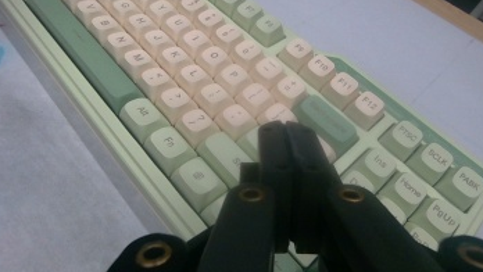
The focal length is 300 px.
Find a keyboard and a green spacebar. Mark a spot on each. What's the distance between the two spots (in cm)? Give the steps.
Keyboard: pixel (181, 67), depth ≈ 17.6 cm
Green spacebar: pixel (113, 85), depth ≈ 16.0 cm
Offset in the image plane ≈ 3.5 cm
Depth offset = 17.6 - 16.0 = 1.6 cm
Distance = √(offset in the image plane² + depth offset²) = √(3.5² + 1.6²) = 3.8 cm
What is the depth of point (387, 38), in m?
0.288
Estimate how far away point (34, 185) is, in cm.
15.1
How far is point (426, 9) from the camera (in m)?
0.343
